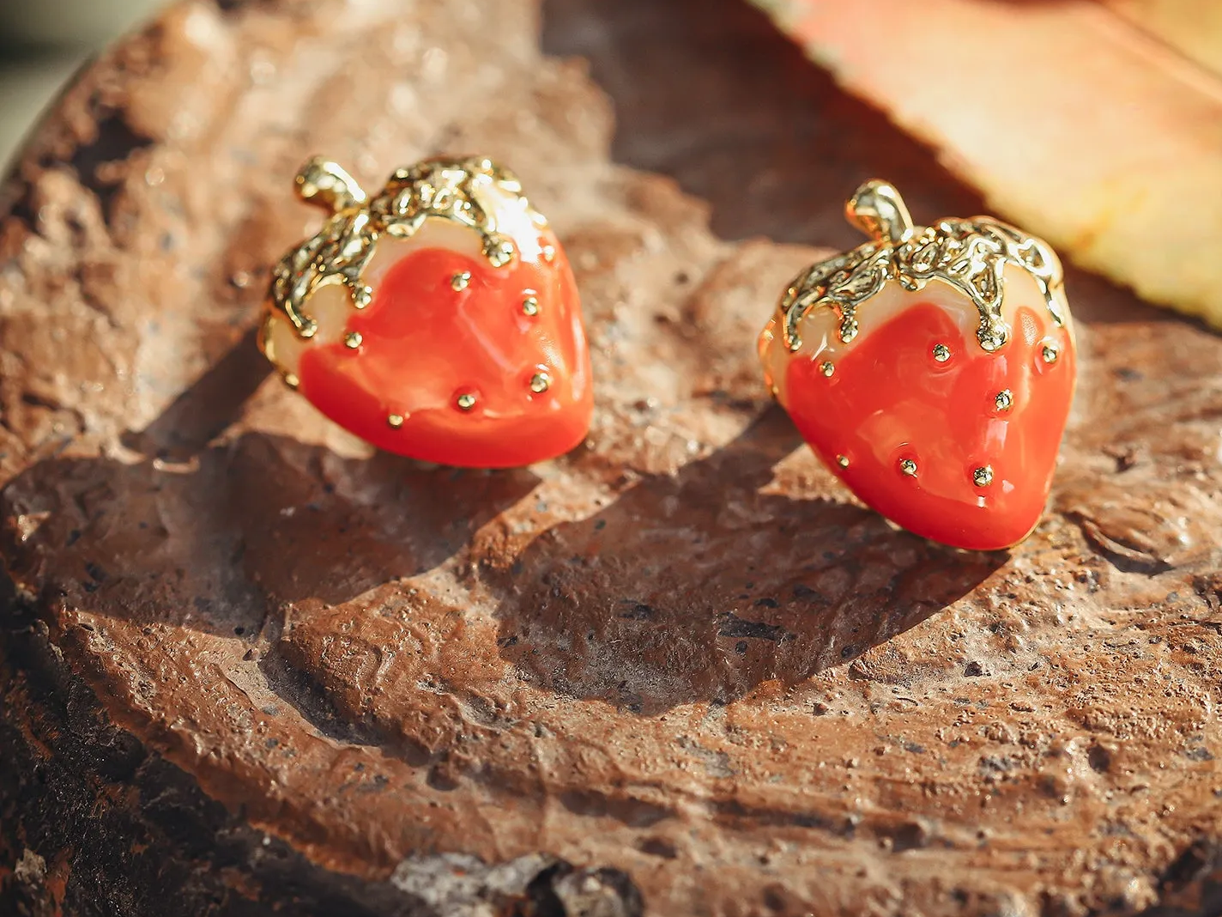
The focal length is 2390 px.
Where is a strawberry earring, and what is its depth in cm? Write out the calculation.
Position in the image: (931, 369)
Edges: (857, 191), (1002, 545)
Apparent span = √((1002 - 857)² + (545 - 191)²) = 383 px
Real span ≈ 1.4 cm
Depth = focal length · real span / apparent span = 2390 · 1.4 / 383 = 8.7 cm
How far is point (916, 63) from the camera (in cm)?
10.0
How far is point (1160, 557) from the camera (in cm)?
8.5
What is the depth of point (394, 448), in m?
0.088
